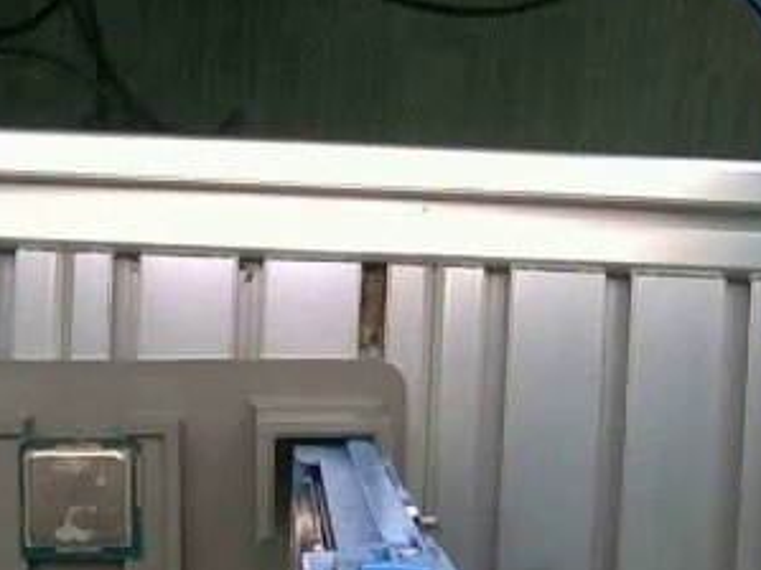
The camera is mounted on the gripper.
Jaw opening for the processor chip at (77, 482)? Roughly is fine. 0.03 m
How far does the camera sit from the processor chip at (77, 482)? Roughly is fine. 0.30 m
